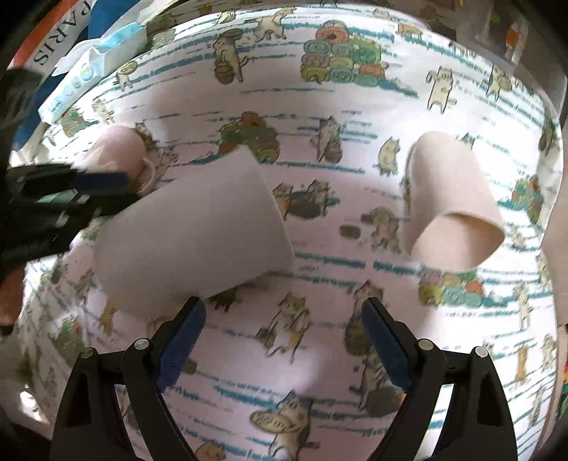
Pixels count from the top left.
Input: Can you tell if the plain white cup at pixel (198,230) is more than 9 inches away from the camera? Return a boolean.
Output: False
Input: How far off is the spot at pixel (211,305) from whoever took this picture?
Output: 5.8 inches.
Input: How far is it from the plain white cup at pixel (198,230) over to the beige cup at pixel (457,198)?
Output: 5.9 inches.
